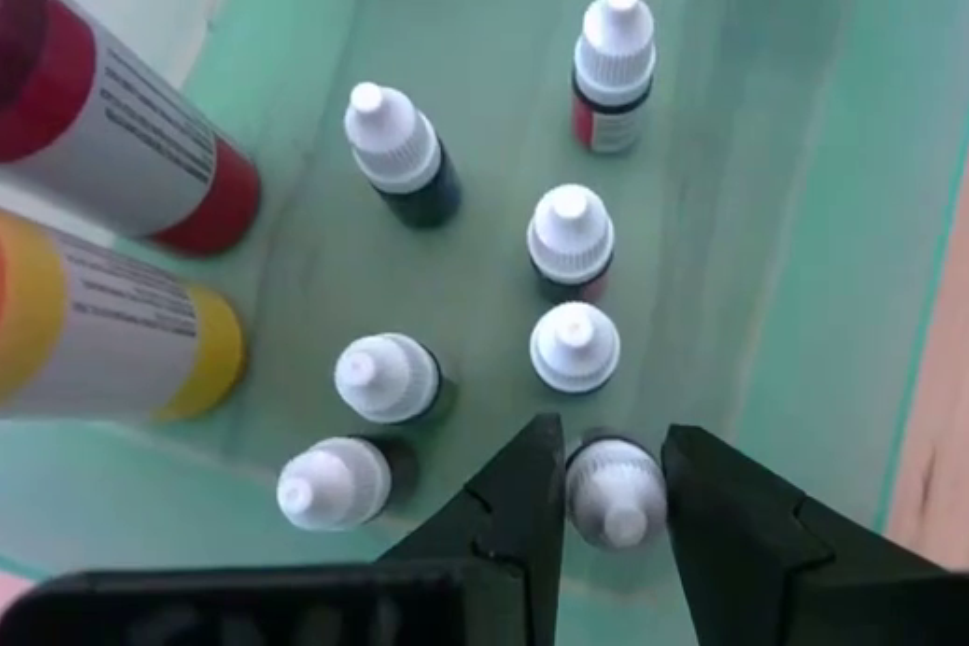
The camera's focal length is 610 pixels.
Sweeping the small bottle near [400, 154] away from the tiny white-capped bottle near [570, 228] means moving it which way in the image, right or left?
left
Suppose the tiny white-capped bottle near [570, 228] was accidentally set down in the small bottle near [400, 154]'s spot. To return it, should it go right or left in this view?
right
